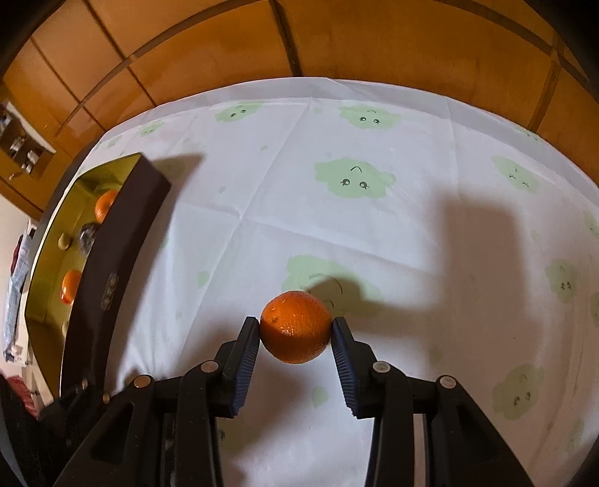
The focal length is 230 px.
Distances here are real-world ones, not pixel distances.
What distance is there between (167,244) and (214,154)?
11.3 cm

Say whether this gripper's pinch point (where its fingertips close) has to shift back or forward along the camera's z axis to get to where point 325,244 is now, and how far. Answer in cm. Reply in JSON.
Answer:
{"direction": "forward", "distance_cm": 3.3}

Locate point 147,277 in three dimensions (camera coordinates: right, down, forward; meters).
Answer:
(-0.137, 0.015, 0.182)

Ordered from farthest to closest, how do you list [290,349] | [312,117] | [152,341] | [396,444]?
[312,117] > [152,341] > [290,349] > [396,444]

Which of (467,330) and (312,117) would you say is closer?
(467,330)

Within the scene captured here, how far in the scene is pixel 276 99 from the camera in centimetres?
24.7

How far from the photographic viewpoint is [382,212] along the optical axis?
6.41 inches

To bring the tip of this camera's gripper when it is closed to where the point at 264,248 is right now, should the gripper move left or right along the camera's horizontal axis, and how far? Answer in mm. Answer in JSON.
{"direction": "left", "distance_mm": 24}

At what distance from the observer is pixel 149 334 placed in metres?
0.16

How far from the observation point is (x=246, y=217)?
0.18 meters

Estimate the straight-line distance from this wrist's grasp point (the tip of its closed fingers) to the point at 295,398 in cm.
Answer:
5.0

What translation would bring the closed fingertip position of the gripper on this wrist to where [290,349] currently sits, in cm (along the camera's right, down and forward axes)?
(-0.3, 0.6, -2.4)

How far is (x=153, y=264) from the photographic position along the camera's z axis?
7.33 inches

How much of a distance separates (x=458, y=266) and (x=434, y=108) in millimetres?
203

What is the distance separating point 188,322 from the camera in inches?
6.27

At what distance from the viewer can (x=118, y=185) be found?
252mm

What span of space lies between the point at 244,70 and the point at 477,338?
0.47 meters

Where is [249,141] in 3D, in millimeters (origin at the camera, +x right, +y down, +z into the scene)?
(-48, -129, 221)

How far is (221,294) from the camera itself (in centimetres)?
16.2

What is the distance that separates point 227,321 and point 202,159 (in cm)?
18.3

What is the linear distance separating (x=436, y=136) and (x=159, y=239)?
0.30 meters

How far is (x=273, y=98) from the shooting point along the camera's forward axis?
249mm

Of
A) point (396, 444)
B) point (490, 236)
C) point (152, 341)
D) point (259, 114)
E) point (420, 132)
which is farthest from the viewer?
point (259, 114)

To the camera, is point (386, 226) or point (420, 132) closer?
point (386, 226)

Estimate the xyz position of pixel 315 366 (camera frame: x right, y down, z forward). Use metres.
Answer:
(0.013, 0.065, 0.133)

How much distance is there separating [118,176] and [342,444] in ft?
1.23
